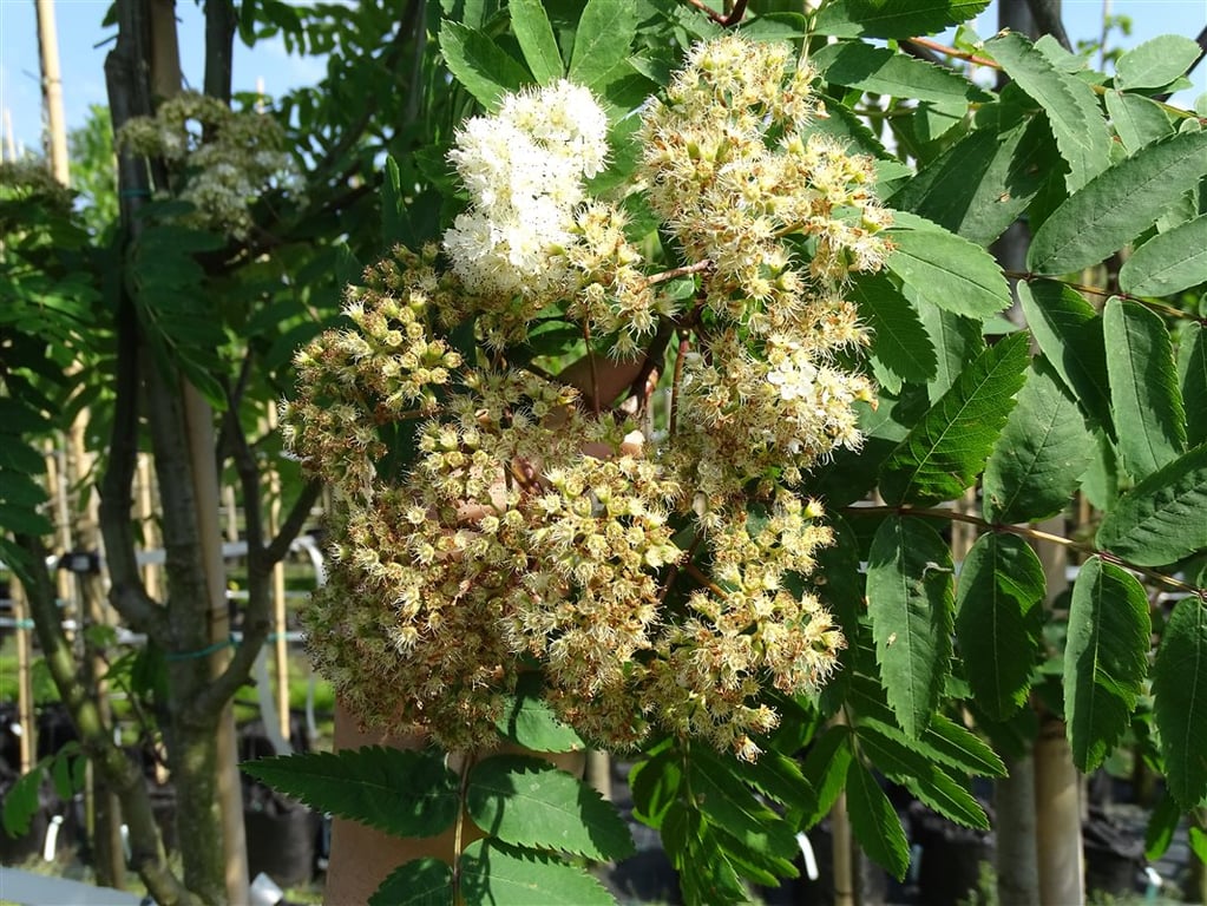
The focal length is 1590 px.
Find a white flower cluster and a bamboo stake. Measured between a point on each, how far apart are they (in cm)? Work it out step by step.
White flower cluster: pixel (524, 188), depth: about 36.4 cm
Bamboo stake: pixel (277, 589), depth: about 159.8 cm
Difference in the image plane: about 36.7 cm
Depth difference = 159.8 - 36.4 = 123.4 cm
Total distance = sqrt(difference in the image plane^2 + depth difference^2) = sqrt(36.7^2 + 123.4^2) = 128.7 cm
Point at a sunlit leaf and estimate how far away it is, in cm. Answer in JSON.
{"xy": [1103, 660], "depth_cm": 38.0}
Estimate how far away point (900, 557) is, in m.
0.383
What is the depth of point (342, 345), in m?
0.382
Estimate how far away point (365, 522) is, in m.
0.375
